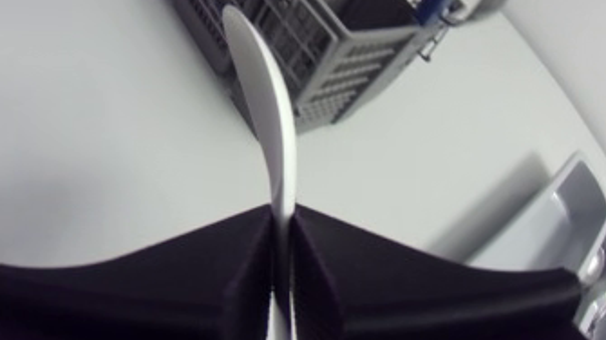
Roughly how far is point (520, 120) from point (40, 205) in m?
0.52

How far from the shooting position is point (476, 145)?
40.4 cm

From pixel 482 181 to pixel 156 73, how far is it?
1.025ft

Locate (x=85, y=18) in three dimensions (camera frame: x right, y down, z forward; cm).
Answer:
(-16.4, -10.9, 26.3)

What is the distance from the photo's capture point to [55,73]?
0.23 meters

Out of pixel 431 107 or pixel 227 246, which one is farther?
pixel 431 107

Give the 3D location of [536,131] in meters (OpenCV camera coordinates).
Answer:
(0.312, -0.041, 0.486)

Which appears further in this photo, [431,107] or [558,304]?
[431,107]

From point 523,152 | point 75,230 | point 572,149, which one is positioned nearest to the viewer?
point 75,230

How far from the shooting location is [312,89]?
23.0cm

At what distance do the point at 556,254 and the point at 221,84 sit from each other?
0.38 metres

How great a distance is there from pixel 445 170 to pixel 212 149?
214 millimetres

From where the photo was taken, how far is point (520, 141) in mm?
452

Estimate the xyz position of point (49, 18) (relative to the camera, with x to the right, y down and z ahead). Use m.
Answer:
(-0.189, -0.106, 0.249)

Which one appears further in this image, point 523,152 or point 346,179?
point 523,152

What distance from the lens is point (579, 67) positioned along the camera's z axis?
1.911 feet

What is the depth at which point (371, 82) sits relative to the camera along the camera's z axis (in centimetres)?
27.3

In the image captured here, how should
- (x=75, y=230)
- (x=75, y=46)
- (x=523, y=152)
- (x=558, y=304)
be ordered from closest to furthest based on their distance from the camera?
(x=558, y=304) → (x=75, y=230) → (x=75, y=46) → (x=523, y=152)

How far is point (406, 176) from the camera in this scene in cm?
33.6

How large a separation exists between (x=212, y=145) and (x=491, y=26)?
0.52 meters

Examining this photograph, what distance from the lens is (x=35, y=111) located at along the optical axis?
21.9cm

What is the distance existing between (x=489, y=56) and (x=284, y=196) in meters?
0.52

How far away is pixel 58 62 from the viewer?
0.786ft
